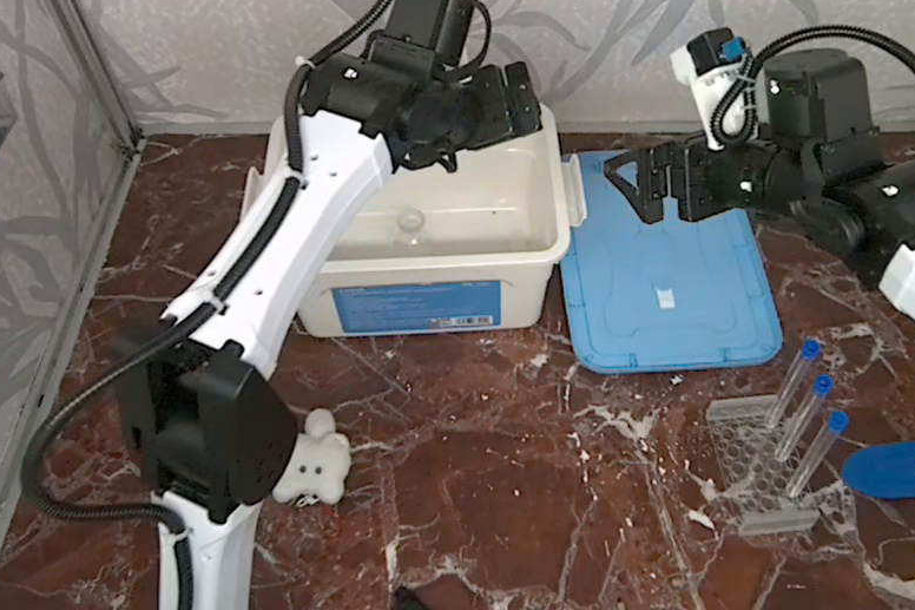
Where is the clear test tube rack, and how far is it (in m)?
(750, 477), 0.912 m
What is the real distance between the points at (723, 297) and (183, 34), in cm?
77.9
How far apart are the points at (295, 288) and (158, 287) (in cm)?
59.4
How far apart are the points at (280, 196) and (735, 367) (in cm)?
63.2
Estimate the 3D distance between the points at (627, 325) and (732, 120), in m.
0.395
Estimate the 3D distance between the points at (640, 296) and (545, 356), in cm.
14.0
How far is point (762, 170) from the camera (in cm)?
67.0
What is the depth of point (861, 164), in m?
0.608
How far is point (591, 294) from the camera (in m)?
1.054
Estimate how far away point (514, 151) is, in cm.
107.3
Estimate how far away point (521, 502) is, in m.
0.901
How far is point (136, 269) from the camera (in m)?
1.089
